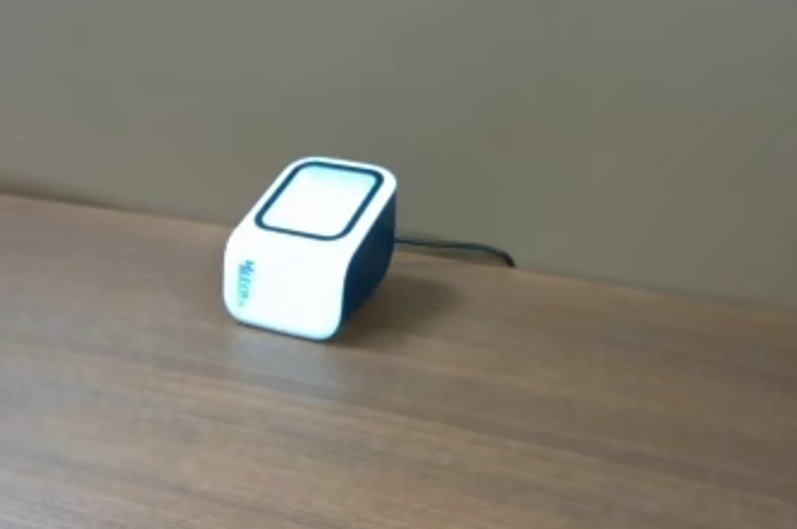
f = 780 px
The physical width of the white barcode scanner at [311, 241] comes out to 10.8 cm.
